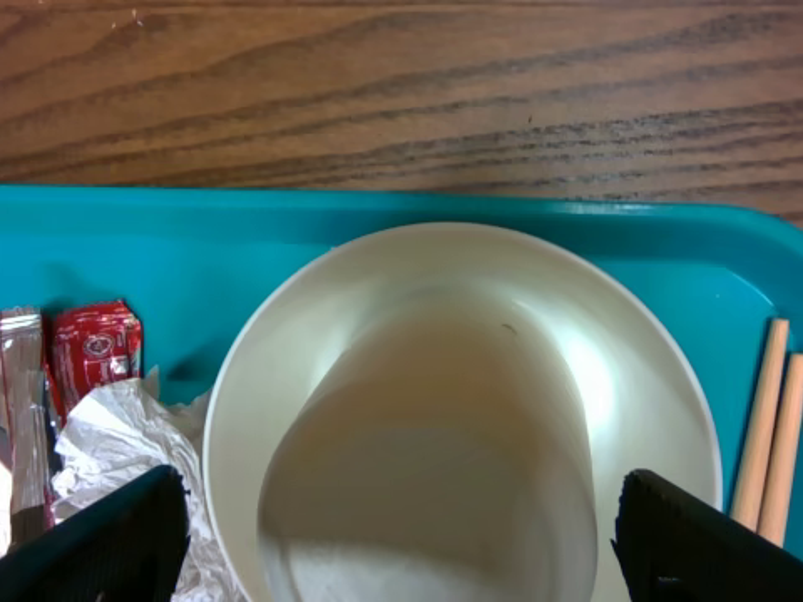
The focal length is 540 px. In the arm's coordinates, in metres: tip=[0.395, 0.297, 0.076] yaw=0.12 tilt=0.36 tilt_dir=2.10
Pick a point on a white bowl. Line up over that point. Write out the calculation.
White bowl: at (454, 417)
Where the gripper would land: (399, 498)
Offset right in the image: about 0.010 m
Offset up in the image: about 0.018 m
Image right, in the arm's axes = (cos(yaw), sin(yaw)) = (cos(0.12), sin(0.12)) = (0.993, 0.120)
Image up, in the arm's axes = (-sin(yaw), cos(yaw)) = (-0.120, 0.993)
Move = offset right * image right + offset up * image up = 0.010 * (0.993, 0.120) + 0.018 * (-0.120, 0.993) = (0.008, 0.019) m
Target = tip + move = (0.395, 0.297) + (0.008, 0.019) = (0.403, 0.316) m
Distance to move = sqrt(0.008^2 + 0.019^2) = 0.021 m
Lined up already (within 0.02 m)? 0.021 >= 0.02, so no
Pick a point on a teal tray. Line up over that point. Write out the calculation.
Teal tray: at (204, 234)
Where the gripper would land: (399, 498)
Offset right in the image: about -0.078 m
Offset up in the image: about 0.048 m
Image right, in the arm's axes = (cos(yaw), sin(yaw)) = (cos(0.12), sin(0.12)) = (0.993, 0.120)
Image up, in the arm's axes = (-sin(yaw), cos(yaw)) = (-0.120, 0.993)
Move = offset right * image right + offset up * image up = -0.078 * (0.993, 0.120) + 0.048 * (-0.120, 0.993) = (-0.083, 0.038) m
Target = tip + move = (0.395, 0.297) + (-0.083, 0.038) = (0.312, 0.335) m
Distance to move = sqrt((-0.083)^2 + 0.038^2) = 0.091 m
Lined up already (within 0.02 m)? 0.091 >= 0.02, so no
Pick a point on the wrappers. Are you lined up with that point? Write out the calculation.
Wrappers: at (121, 443)
Where the gripper would land: (399, 498)
Offset right in the image: about -0.075 m
Offset up in the image: about -0.006 m (measured parallel to the ground, though from here the point appears above the landing spot)
Image right, in the arm's axes = (cos(yaw), sin(yaw)) = (cos(0.12), sin(0.12)) = (0.993, 0.120)
Image up, in the arm's axes = (-sin(yaw), cos(yaw)) = (-0.120, 0.993)
Move = offset right * image right + offset up * image up = -0.075 * (0.993, 0.120) + (-0.006) * (-0.120, 0.993) = (-0.074, -0.015) m
Target = tip + move = (0.395, 0.297) + (-0.074, -0.015) = (0.321, 0.282) m
Distance to move = sqrt((-0.074)^2 + (-0.015)^2) = 0.076 m
Lined up (within 0.02 m)? 0.076 >= 0.02, so no
